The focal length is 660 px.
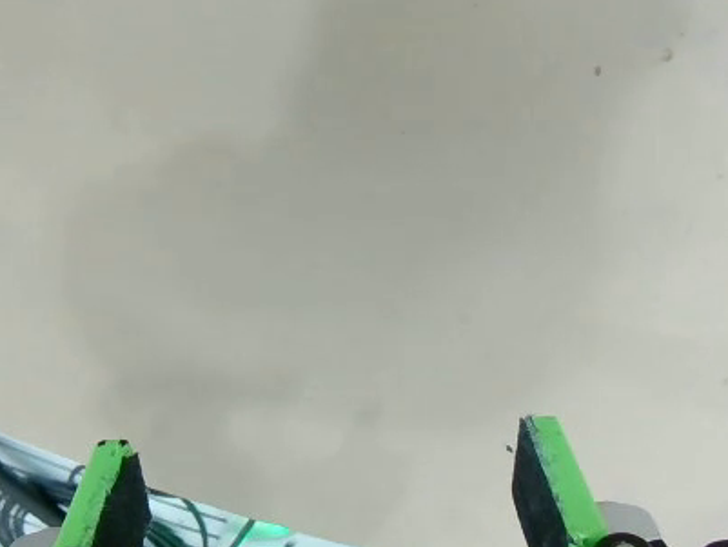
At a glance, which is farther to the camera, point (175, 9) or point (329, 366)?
point (329, 366)

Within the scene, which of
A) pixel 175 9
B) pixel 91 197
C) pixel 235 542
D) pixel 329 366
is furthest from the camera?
pixel 235 542

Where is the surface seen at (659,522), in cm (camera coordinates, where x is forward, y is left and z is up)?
(33.1, -17.1, -13.9)

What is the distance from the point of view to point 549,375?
0.28 metres

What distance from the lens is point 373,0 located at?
200mm

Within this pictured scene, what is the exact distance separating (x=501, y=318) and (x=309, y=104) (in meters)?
0.12

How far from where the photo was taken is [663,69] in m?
0.21

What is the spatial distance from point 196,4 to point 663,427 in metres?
0.28

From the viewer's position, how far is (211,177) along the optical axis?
0.767ft

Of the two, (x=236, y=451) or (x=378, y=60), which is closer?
(x=378, y=60)

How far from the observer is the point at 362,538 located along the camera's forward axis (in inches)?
13.48

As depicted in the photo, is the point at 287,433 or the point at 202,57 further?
the point at 287,433

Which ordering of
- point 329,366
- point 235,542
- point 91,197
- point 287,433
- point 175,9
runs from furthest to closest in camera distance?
point 235,542, point 287,433, point 329,366, point 91,197, point 175,9

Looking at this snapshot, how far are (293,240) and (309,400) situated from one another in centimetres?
8.1

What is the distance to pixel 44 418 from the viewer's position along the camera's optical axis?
0.30m

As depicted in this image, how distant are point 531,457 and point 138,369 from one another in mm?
209

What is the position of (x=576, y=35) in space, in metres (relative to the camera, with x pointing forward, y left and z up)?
(0.202, -0.071, 0.079)

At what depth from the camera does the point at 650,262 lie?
246 mm

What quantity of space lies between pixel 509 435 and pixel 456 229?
112 mm

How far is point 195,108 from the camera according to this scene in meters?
0.22

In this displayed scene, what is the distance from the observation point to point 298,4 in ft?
0.66

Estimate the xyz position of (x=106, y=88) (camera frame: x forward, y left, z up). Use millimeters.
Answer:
(216, 91, 67)

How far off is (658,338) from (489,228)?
0.10 meters
